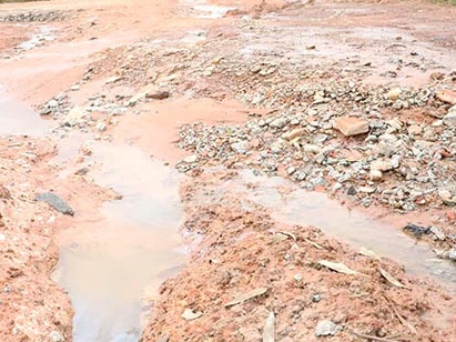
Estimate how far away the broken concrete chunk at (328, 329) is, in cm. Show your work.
Edge pixels: (315, 328), (340, 328)
Physical size ≈ 9.5 cm
Size in the image = 340 - 315 = 25 px
Focal length ≈ 550 px
Depth = focal length * physical size / size in the image = 550 * 9.5 / 25 = 209.0 cm
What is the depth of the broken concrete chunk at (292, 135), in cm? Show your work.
Edge pixels: (283, 138), (305, 128)
Physical size ≈ 18.7 cm
Size in the image = sqrt((305 - 283)^2 + (138 - 128)^2) = 24 px
Depth = focal length * physical size / size in the image = 550 * 18.7 / 24 = 428.5 cm
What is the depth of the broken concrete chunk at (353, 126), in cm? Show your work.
Edge pixels: (331, 126), (369, 126)
Physical size ≈ 27.8 cm
Size in the image = 369 - 331 = 38 px
Depth = focal length * physical size / size in the image = 550 * 27.8 / 38 = 402.4 cm
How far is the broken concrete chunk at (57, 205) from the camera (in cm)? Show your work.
Edge pixels: (37, 193), (74, 213)
Physical size ≈ 28.4 cm
Size in the image = sqrt((74 - 37)^2 + (213 - 193)^2) = 42 px
Depth = focal length * physical size / size in the image = 550 * 28.4 / 42 = 371.9 cm
